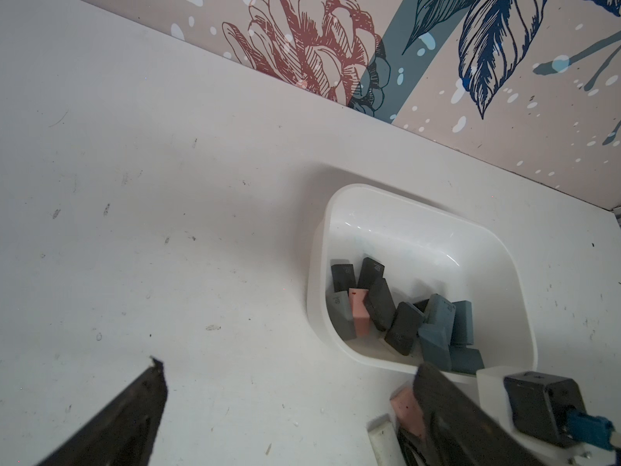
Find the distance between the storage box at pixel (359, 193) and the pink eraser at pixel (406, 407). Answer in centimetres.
20.9

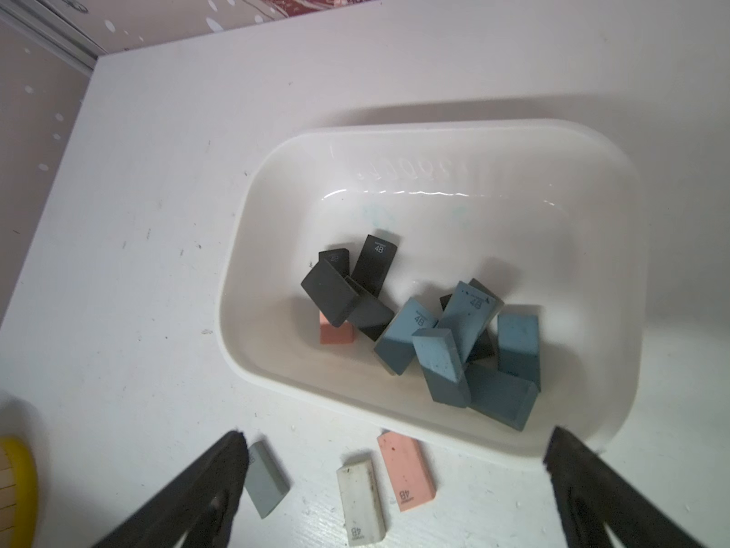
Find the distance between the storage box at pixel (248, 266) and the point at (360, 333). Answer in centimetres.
9.6

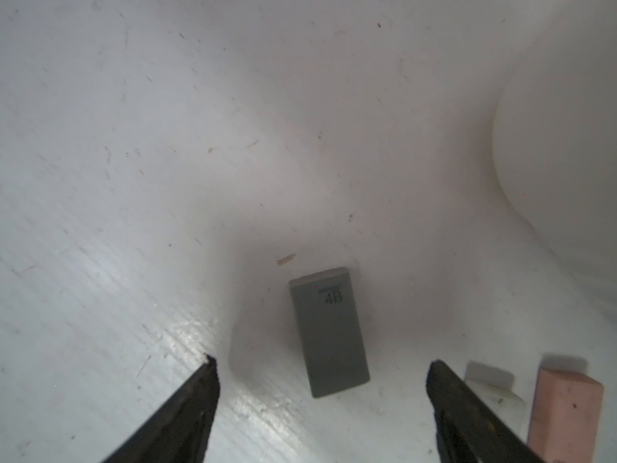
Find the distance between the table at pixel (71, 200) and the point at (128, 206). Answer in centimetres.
2.0

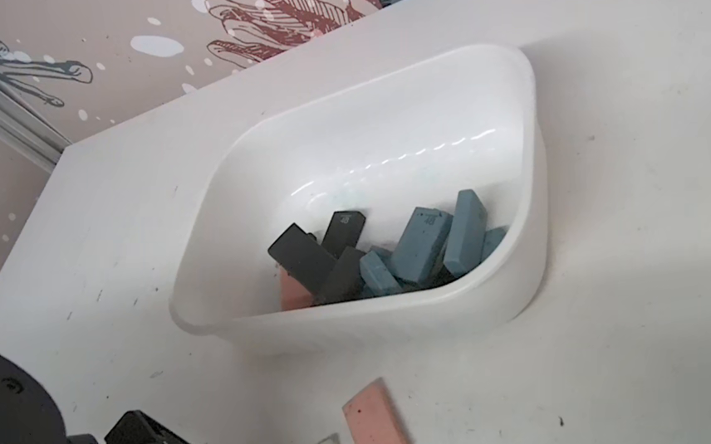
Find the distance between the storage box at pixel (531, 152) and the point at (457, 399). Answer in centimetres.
12.7

